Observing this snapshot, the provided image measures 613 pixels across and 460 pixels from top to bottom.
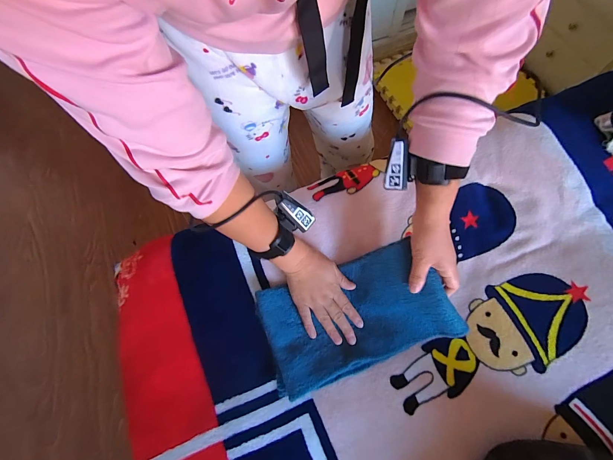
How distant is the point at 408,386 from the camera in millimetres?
467

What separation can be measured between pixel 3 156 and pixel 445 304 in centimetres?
191.2

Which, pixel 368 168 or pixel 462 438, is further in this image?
pixel 368 168

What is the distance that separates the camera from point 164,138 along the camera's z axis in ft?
0.86

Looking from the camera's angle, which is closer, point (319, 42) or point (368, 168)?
point (319, 42)

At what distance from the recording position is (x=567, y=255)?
21.01 inches

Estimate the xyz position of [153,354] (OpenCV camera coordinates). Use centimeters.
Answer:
(-25.8, 20.9, 48.7)

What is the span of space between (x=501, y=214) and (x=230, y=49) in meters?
0.56

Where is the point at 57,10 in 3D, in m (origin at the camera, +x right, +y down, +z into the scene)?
(-0.138, -0.121, 0.160)

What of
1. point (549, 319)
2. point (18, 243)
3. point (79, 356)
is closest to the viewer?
point (549, 319)

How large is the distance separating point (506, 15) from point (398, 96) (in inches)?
43.41

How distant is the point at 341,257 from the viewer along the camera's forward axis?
54.2 cm

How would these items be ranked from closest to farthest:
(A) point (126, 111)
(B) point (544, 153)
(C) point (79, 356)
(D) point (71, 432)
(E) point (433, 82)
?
(A) point (126, 111) < (E) point (433, 82) < (B) point (544, 153) < (D) point (71, 432) < (C) point (79, 356)

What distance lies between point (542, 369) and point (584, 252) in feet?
0.77

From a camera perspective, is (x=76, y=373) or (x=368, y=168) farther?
(x=76, y=373)

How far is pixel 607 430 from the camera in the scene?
44.4 centimetres

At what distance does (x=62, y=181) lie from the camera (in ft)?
4.20

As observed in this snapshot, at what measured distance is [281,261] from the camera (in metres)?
0.45

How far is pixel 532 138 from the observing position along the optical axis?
0.59 metres

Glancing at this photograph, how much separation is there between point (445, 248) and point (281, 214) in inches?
9.50

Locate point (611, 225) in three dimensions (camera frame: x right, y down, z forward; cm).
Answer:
(59.0, -0.9, 56.1)

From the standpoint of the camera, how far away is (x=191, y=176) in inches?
12.09

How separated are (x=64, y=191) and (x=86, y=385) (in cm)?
81.3
